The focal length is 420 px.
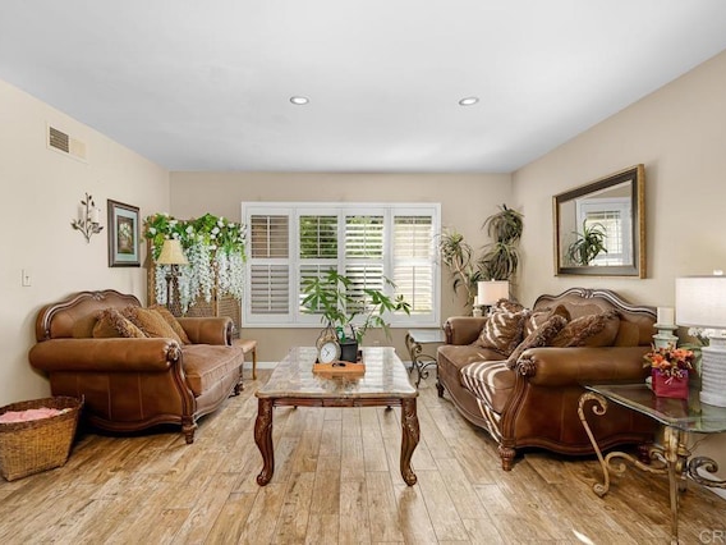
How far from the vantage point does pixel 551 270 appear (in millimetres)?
4464

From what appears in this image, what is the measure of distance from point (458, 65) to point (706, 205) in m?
1.74

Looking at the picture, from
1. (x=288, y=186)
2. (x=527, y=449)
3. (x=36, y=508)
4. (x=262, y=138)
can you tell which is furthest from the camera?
(x=288, y=186)

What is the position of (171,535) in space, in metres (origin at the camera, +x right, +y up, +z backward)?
(-0.92, -1.26, -2.00)

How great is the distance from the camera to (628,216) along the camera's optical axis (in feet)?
10.7

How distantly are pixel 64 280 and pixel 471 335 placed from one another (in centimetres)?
366

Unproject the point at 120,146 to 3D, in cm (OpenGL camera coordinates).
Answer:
(-242, 126, -416)

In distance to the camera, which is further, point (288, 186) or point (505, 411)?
point (288, 186)

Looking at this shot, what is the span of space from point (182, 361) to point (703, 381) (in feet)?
10.5

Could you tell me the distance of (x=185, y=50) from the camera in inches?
94.3

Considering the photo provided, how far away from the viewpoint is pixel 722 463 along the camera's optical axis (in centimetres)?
248

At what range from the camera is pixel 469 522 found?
2.14 metres

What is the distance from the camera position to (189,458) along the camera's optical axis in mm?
2820

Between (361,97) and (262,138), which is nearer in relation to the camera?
(361,97)

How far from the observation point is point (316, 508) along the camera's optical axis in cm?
223

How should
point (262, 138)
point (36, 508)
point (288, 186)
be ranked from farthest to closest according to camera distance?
point (288, 186), point (262, 138), point (36, 508)

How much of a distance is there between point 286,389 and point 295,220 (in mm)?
3178

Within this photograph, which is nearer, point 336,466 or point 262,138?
point 336,466

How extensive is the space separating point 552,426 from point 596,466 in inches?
15.3

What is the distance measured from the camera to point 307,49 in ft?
7.88

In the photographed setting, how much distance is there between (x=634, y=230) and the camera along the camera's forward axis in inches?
126

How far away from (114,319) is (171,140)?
1.82 m

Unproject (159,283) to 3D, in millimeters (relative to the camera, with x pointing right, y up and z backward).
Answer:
(-2296, -121, -4706)
